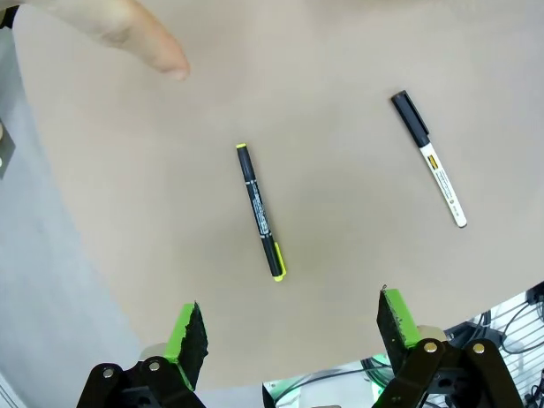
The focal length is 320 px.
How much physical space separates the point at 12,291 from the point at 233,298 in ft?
7.62

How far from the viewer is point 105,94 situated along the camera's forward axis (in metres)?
0.29

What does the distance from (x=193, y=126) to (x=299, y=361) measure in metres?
0.28

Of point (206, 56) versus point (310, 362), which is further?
point (310, 362)

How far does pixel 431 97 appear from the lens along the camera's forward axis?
0.817 ft

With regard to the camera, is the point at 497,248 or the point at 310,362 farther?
the point at 310,362

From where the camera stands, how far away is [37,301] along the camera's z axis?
1.64m

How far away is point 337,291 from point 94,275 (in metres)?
1.56

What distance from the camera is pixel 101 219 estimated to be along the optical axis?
12.93 inches

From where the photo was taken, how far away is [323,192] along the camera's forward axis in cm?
28.5

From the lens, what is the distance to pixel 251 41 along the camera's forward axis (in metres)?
0.26

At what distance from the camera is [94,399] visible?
0.08 m

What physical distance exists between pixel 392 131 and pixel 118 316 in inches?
67.11

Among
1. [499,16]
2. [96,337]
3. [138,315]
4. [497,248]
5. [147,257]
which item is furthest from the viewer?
[96,337]

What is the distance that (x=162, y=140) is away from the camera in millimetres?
295

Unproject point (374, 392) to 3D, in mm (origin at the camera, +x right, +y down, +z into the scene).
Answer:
(173, 318, 456)

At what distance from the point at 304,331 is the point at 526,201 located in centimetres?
27.6

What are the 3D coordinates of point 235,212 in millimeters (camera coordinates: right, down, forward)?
(-35, 8, 302)

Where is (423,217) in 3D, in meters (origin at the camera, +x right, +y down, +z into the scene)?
(0.142, 0.013, 0.276)

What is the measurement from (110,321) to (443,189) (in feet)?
5.86

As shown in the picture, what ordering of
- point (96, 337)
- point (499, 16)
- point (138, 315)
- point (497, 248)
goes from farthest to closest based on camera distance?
point (96, 337), point (138, 315), point (497, 248), point (499, 16)

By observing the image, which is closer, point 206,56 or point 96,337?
point 206,56

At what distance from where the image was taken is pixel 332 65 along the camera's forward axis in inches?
10.07
